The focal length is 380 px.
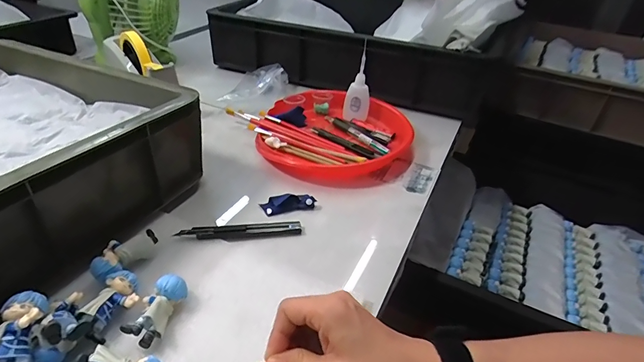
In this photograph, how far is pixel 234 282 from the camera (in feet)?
1.230

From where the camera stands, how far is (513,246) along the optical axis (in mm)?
741

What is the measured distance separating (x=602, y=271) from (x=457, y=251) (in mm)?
272

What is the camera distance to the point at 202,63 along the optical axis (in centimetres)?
87.3

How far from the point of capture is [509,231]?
0.772m

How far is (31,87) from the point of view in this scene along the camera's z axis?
0.577 metres

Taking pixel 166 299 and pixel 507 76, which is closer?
pixel 166 299

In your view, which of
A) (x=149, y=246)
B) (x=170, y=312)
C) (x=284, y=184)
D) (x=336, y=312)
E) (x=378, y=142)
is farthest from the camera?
(x=378, y=142)

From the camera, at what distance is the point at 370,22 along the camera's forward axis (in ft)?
3.415

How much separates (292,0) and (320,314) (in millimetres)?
966

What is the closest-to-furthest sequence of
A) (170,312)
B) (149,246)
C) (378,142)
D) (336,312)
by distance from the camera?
(336,312) < (170,312) < (149,246) < (378,142)

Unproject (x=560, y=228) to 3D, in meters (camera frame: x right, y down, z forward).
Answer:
(0.495, 0.099, 0.787)

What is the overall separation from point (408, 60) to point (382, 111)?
0.109 metres

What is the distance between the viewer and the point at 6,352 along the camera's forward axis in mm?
266

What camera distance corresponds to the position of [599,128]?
0.798 meters

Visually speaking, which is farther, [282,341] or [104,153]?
[104,153]

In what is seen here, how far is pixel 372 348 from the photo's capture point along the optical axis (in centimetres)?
24.8

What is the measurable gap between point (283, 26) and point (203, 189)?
1.342 feet

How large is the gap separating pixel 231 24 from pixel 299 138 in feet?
1.177

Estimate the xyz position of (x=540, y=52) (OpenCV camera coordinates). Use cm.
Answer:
(58.8, -34.6, 102.1)

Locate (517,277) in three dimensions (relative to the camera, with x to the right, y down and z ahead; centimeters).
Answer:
(34.8, 17.2, 67.5)

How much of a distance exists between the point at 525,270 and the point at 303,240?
47.3cm

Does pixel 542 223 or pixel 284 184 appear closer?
pixel 284 184
